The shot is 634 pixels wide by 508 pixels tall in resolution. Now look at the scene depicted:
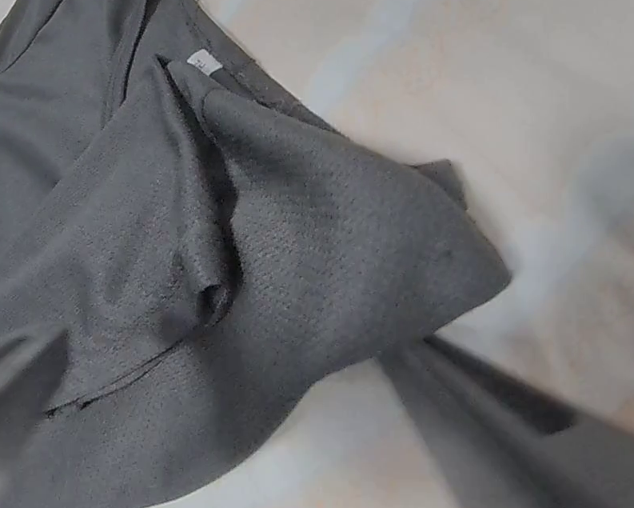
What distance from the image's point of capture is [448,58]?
11.4 centimetres

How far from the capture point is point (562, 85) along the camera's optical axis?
0.326 ft

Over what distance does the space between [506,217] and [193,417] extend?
9.5cm

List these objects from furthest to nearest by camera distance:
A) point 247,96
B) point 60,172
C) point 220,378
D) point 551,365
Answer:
point 60,172 → point 247,96 → point 220,378 → point 551,365

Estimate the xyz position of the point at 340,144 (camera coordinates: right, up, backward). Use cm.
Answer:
(0.6, 2.4, -9.2)

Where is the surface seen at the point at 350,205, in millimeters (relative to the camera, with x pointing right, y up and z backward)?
(7, 10, -88)

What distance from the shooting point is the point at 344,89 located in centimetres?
12.6

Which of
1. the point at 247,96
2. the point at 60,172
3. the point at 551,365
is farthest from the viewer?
the point at 60,172

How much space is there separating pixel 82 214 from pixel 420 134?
0.399 feet

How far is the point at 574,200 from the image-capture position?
0.312 feet

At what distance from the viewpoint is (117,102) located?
170 millimetres

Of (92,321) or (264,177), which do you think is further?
(92,321)

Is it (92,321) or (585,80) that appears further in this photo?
(92,321)

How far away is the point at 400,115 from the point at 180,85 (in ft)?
0.270

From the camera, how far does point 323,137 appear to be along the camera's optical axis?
3.70 inches

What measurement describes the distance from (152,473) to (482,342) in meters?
0.097

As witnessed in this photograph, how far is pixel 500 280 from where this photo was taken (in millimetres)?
88

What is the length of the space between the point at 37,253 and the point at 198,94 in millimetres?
91

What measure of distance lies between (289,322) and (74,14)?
0.871ft

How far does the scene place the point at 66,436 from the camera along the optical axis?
0.427ft

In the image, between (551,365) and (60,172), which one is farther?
(60,172)

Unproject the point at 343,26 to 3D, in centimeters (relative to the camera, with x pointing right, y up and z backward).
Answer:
(1.2, 7.7, -13.1)

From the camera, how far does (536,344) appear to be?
9.4 centimetres
